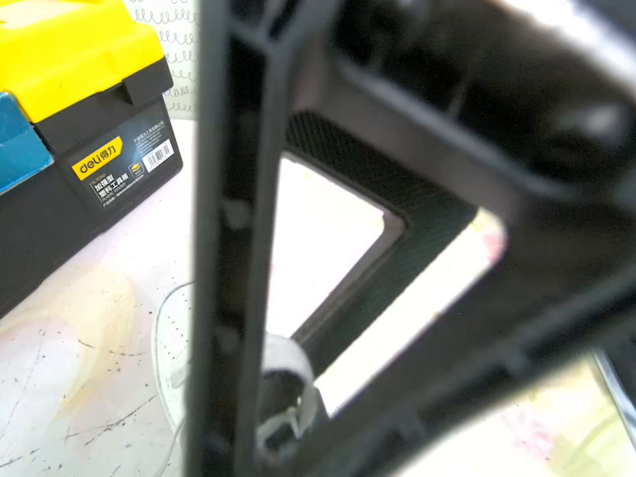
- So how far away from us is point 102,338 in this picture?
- Point 102,338 sits about 0.256 metres away.
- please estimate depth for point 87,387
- Its depth is about 0.231 metres.
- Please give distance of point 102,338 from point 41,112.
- Roughly 0.178 metres in a straight line.
